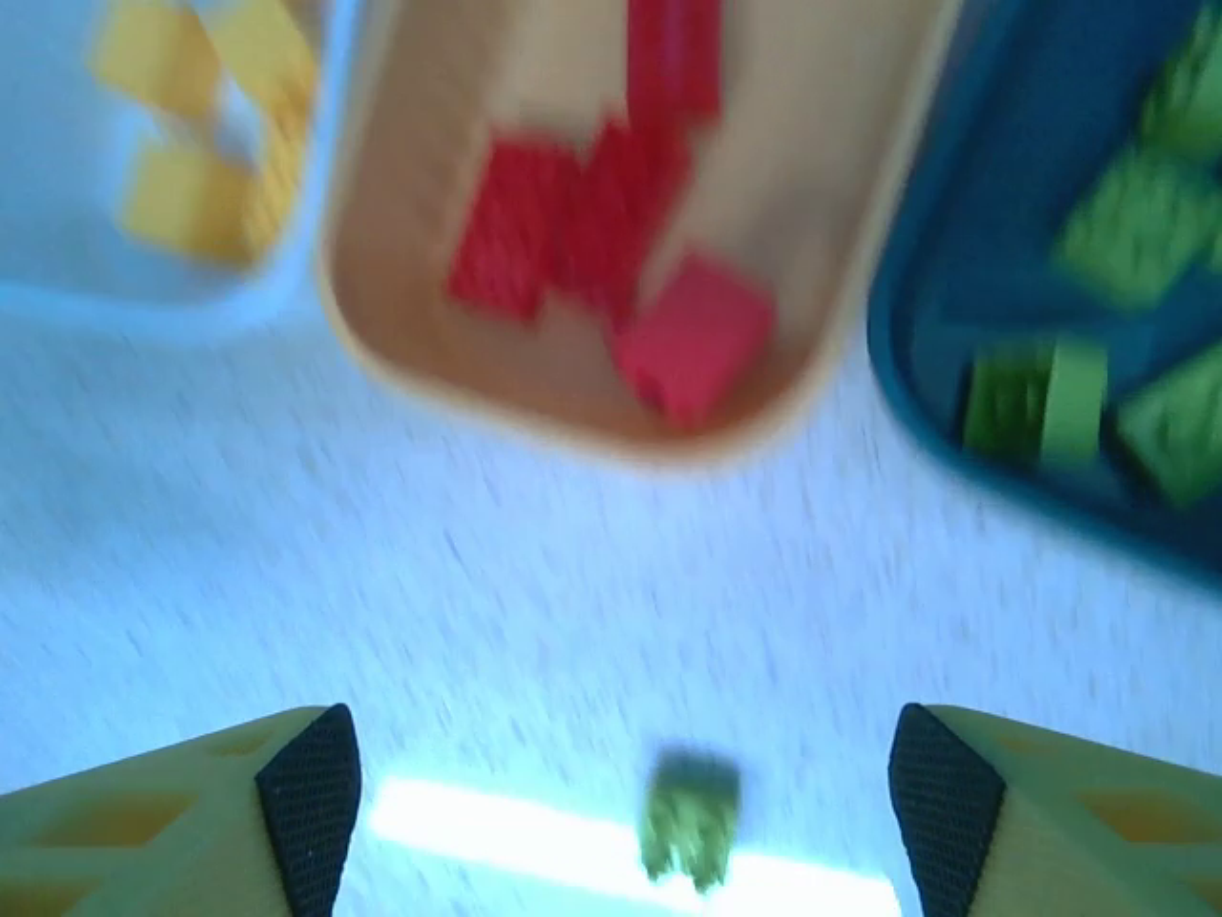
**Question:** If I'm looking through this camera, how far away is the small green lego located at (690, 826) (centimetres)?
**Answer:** about 24.8 cm

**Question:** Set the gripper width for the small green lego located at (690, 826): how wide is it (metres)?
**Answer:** about 0.030 m

